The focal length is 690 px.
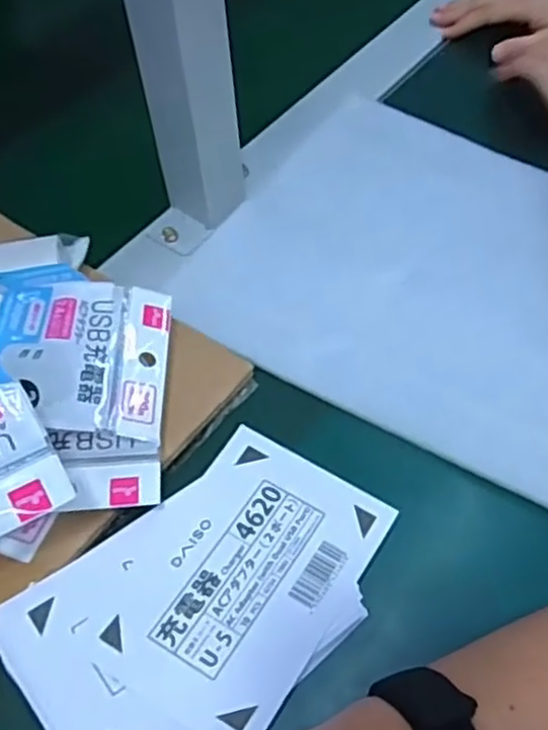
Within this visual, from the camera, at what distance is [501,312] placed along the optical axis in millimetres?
467

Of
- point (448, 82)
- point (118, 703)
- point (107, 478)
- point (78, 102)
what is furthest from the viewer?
point (78, 102)

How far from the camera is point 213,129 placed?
0.47 m

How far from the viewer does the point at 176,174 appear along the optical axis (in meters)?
0.50

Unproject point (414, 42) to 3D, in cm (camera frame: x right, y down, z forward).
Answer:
(13.0, -28.8, 65.1)

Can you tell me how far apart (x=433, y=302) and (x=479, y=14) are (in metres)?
0.34

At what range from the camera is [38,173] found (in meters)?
0.67

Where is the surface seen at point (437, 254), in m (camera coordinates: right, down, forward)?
(0.118, -0.078, 0.500)

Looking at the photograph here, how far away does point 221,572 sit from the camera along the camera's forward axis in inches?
14.09

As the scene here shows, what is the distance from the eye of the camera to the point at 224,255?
1.650 feet

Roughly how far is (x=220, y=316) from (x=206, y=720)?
0.815 feet

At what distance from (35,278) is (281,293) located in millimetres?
152

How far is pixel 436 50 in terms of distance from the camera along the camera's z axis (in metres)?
0.65

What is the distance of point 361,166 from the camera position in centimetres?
55.1

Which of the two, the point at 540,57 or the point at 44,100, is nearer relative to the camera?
the point at 540,57

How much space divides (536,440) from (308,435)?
140 millimetres

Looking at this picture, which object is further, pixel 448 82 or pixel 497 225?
pixel 448 82

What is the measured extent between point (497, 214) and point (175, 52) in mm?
249

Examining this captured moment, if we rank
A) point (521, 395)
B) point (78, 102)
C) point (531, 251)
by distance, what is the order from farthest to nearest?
point (78, 102) → point (531, 251) → point (521, 395)

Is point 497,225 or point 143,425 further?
point 497,225

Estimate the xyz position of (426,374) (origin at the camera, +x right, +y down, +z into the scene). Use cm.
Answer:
(9.9, 0.7, 44.0)

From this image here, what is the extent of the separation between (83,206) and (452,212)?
315mm

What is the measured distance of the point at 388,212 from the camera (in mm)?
524
